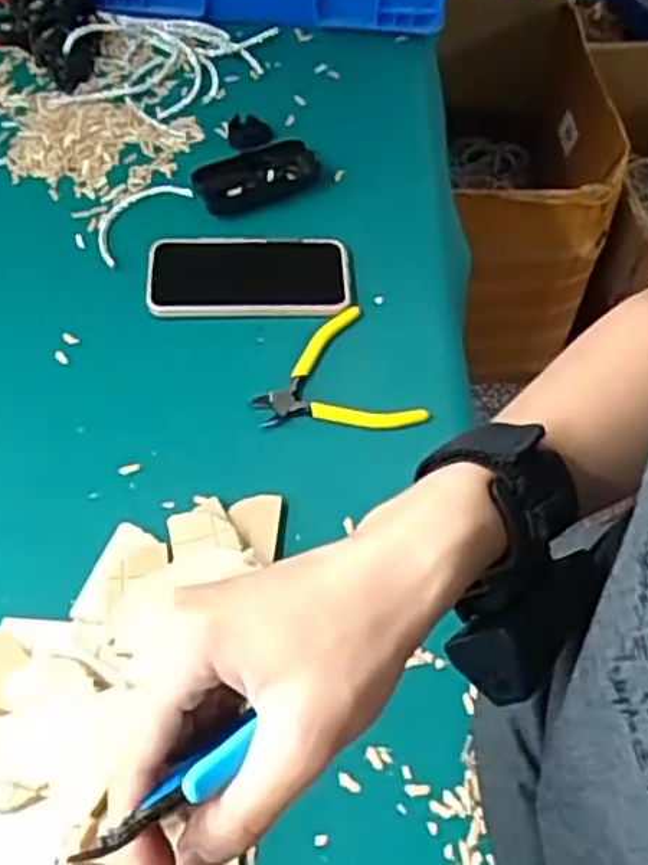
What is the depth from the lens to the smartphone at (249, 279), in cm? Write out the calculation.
Opposite edges: (146, 278), (352, 278)
Actual span across the view ≈ 17.0 cm
Apparent span = 352 − 146 = 206 px
Focal length ≈ 830 px
Depth = focal length × actual span ÷ apparent span = 830 × 17.0 ÷ 206 = 68.5 cm
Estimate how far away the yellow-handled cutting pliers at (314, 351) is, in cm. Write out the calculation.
Opposite edges: (253, 408), (426, 409)
Actual span across the view ≈ 13.1 cm
Apparent span = √((426 − 253)² + (409 − 408)²) = 173 px
Depth = focal length × actual span ÷ apparent span = 830 × 13.1 ÷ 173 = 62.8 cm
